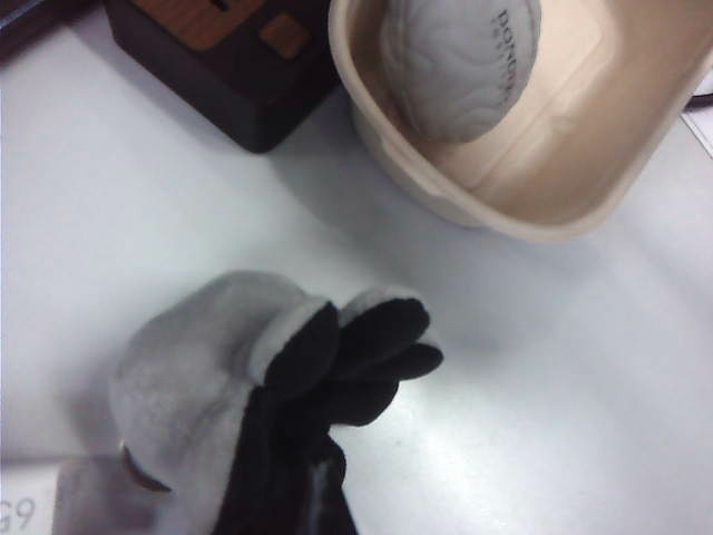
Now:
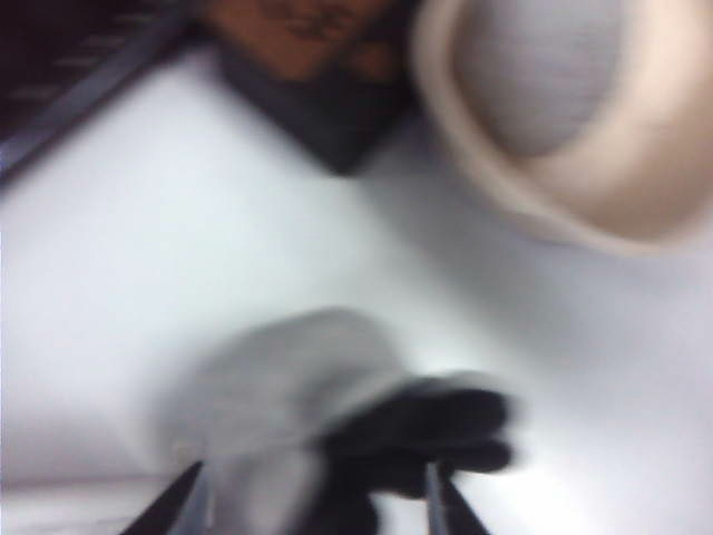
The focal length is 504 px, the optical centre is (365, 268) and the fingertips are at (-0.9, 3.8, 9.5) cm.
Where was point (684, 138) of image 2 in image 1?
[582, 130]
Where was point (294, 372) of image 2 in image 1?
[212, 337]
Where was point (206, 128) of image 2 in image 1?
[104, 98]
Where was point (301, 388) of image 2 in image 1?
[220, 352]
